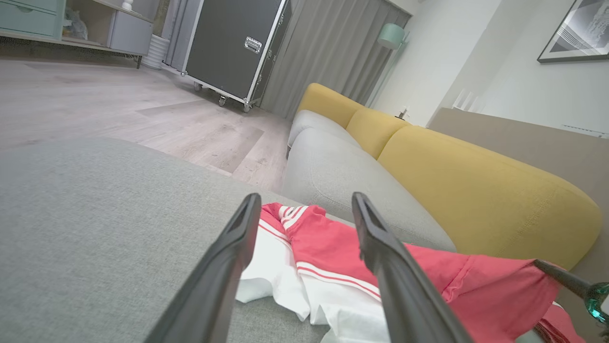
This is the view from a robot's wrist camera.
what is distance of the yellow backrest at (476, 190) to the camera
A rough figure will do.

83 centimeters.

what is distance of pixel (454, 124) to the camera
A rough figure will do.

155 centimeters.

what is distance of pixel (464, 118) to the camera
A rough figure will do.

148 centimeters.

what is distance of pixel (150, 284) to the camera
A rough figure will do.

18 centimeters.

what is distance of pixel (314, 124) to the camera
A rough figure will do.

181 centimeters.

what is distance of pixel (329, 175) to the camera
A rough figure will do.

77 centimeters.

